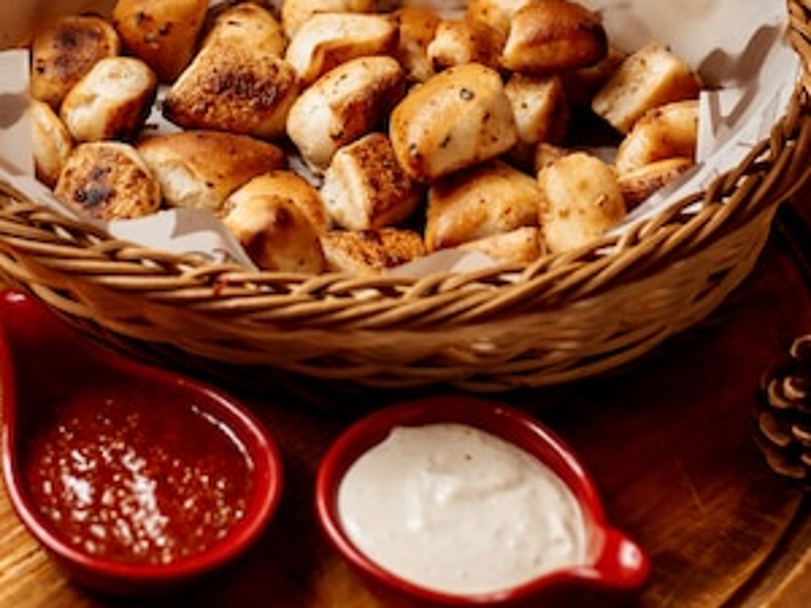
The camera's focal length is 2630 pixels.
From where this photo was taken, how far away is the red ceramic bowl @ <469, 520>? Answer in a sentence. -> Relative to the camera, the red ceramic bowl @ <469, 520> sits at a depth of 76.7 cm.
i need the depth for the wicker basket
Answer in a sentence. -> The distance from the camera to the wicker basket is 78.0 cm.
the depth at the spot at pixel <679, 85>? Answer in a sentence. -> The spot at pixel <679, 85> is at a depth of 89.3 cm.
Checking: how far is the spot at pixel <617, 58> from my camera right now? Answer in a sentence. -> From the look of it, the spot at pixel <617, 58> is 93.2 cm from the camera.
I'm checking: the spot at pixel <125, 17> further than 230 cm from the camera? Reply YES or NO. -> NO
